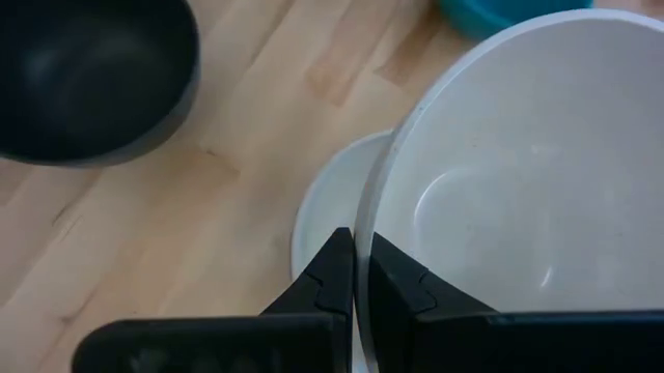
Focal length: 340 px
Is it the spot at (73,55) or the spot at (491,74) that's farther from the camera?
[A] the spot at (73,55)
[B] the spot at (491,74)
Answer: A
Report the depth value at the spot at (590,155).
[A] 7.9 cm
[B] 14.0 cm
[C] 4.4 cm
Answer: B
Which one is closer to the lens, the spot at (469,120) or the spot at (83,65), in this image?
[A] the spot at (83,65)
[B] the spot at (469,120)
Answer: B
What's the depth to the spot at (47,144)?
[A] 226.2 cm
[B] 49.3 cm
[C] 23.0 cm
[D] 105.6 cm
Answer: C
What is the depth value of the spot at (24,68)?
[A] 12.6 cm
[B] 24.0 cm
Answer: B
